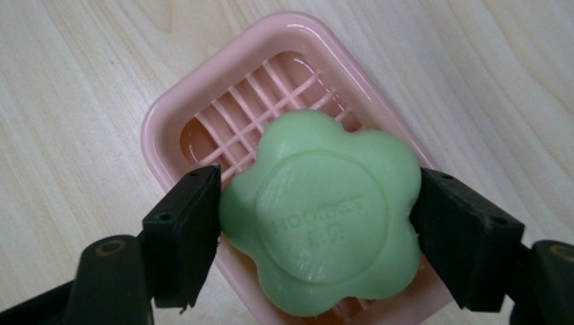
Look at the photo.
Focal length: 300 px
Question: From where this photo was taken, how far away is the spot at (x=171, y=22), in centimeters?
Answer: 14.5

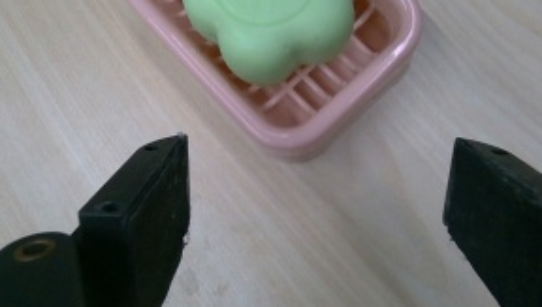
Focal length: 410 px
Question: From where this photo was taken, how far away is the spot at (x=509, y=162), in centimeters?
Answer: 8.3

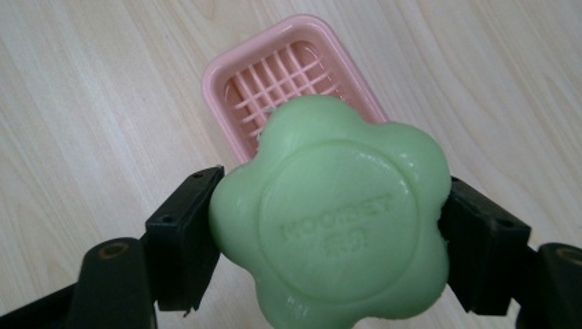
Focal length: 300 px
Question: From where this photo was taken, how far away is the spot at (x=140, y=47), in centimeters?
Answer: 20.1

